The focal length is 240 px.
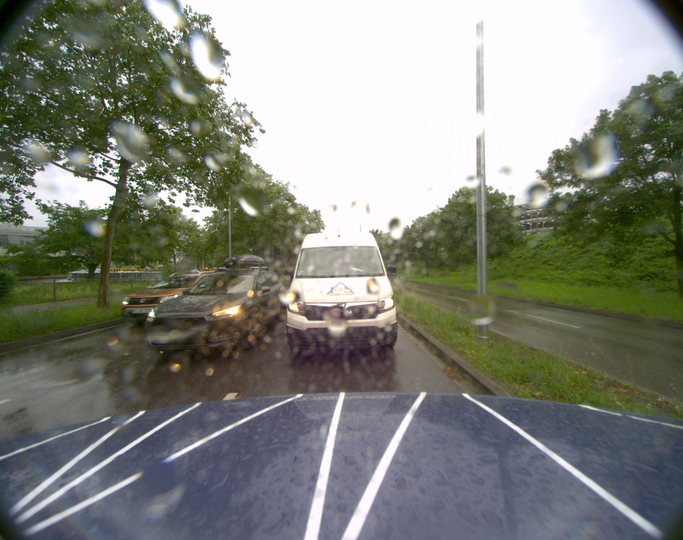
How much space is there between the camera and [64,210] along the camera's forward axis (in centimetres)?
2297

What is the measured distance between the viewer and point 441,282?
82.9ft

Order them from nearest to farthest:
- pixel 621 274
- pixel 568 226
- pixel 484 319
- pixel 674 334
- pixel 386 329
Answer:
1. pixel 386 329
2. pixel 484 319
3. pixel 674 334
4. pixel 568 226
5. pixel 621 274

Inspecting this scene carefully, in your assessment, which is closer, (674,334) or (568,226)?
(674,334)

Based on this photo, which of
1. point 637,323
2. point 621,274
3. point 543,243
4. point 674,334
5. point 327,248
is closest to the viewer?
point 327,248

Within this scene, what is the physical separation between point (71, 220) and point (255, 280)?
30.0m

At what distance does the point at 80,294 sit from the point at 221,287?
671 inches

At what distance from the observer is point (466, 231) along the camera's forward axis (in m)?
22.8

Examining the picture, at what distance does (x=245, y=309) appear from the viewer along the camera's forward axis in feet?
16.0

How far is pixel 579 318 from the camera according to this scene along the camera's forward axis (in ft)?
33.0

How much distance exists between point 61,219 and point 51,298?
1421cm

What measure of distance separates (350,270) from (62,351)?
7583mm

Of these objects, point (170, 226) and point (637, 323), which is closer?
point (637, 323)

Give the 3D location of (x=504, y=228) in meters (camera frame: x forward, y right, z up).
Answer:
(21.13, 14.24, 3.86)

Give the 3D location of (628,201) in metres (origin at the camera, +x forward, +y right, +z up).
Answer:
(9.18, 10.93, 2.73)

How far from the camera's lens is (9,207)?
8583 millimetres

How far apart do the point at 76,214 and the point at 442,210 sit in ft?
113

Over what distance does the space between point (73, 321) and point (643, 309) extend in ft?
60.7

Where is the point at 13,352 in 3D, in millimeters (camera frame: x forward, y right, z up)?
(5389, -7408, -1784)

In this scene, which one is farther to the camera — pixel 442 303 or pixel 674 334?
pixel 442 303

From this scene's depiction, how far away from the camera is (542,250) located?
26677 millimetres

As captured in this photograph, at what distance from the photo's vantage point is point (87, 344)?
6.11m

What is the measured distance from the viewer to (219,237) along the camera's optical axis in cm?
2320
